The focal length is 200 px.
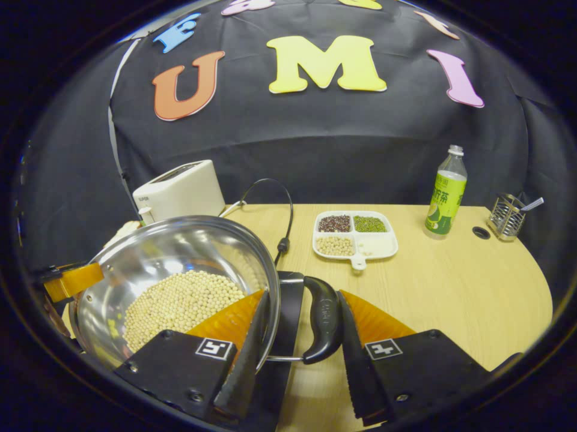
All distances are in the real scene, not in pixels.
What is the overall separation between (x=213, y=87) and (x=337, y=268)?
0.687 metres

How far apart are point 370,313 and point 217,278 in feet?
0.574

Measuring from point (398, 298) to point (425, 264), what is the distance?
103 millimetres

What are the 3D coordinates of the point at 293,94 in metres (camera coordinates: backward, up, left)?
(-0.483, 0.424, -0.008)

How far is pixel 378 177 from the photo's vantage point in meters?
0.561

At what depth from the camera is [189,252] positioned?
228mm

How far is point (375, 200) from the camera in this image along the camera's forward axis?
60.2cm

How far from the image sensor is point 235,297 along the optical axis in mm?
182

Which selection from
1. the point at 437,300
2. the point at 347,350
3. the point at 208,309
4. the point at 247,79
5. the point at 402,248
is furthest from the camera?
the point at 247,79

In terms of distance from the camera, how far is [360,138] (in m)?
0.513

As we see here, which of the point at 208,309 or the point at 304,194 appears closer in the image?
the point at 208,309

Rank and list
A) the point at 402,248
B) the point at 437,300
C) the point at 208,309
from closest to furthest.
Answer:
the point at 208,309, the point at 437,300, the point at 402,248

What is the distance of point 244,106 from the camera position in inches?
19.97

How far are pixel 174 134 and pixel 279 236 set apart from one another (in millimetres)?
567

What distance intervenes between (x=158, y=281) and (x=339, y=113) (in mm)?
628

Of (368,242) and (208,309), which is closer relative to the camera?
(208,309)

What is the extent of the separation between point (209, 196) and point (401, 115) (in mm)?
617

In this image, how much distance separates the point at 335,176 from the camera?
0.586 m

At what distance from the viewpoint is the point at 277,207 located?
510 millimetres

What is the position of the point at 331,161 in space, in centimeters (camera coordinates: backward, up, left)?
(-56.3, 19.3, -13.1)

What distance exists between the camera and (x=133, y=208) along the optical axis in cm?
55.1

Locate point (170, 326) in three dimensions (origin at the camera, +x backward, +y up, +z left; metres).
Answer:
(-0.148, -0.134, 0.131)

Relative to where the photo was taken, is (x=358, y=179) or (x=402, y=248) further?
(x=358, y=179)
